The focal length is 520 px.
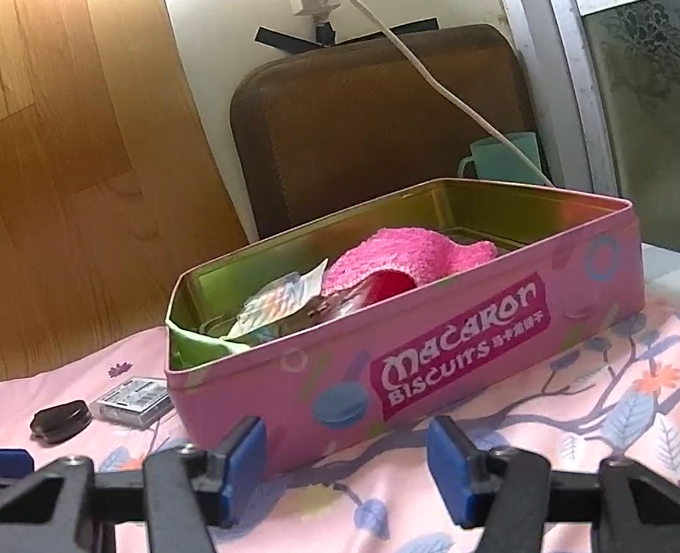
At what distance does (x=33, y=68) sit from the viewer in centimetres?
46.0

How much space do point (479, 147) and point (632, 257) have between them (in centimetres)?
27.6

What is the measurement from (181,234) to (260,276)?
0.108 m

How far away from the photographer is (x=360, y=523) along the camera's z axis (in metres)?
0.206

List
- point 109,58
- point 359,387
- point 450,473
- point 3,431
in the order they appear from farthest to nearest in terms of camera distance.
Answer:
1. point 109,58
2. point 3,431
3. point 359,387
4. point 450,473

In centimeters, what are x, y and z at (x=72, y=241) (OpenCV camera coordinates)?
(-28.1, -4.1, 49.7)

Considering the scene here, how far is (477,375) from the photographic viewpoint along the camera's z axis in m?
0.264

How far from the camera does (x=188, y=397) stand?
0.732 feet

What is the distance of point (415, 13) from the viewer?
1.692 ft

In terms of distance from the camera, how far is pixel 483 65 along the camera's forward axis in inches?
20.24

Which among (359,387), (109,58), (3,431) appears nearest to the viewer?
(359,387)

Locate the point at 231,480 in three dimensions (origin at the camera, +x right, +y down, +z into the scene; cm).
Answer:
(-2.4, 4.4, 10.7)

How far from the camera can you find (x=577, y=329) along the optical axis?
276mm

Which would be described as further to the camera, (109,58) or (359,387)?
(109,58)

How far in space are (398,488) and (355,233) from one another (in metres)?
0.302

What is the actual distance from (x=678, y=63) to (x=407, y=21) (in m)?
0.287

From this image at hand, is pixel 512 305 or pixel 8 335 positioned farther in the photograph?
pixel 8 335

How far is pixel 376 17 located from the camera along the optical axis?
474mm

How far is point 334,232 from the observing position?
485mm

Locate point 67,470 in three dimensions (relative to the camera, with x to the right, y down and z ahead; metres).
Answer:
(-0.054, 0.037, 0.087)

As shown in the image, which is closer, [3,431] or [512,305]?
[512,305]

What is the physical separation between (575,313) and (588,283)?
0.018m

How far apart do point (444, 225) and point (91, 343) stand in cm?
39.4
